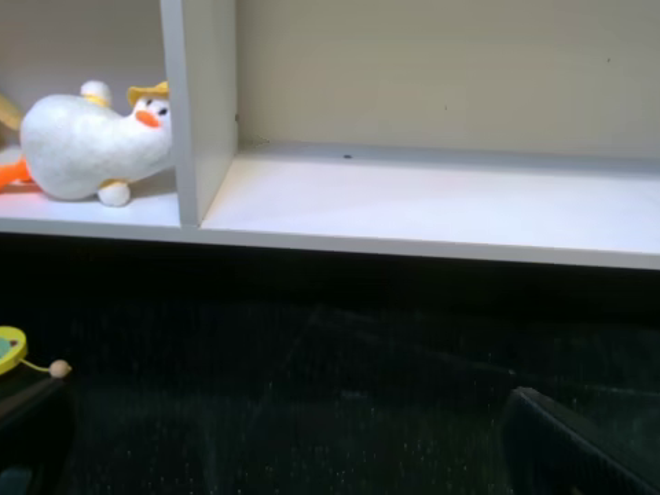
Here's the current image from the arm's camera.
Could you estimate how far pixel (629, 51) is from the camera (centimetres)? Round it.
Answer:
45 centimeters
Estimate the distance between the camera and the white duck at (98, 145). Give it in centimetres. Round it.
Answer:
30 centimeters
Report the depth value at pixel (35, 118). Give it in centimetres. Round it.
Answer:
30 centimeters
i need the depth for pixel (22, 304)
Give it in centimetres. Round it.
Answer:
36 centimeters
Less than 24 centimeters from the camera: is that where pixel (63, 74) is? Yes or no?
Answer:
no
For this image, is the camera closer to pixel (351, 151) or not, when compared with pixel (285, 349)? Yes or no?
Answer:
no
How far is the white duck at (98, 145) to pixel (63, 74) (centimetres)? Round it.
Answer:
17 centimeters
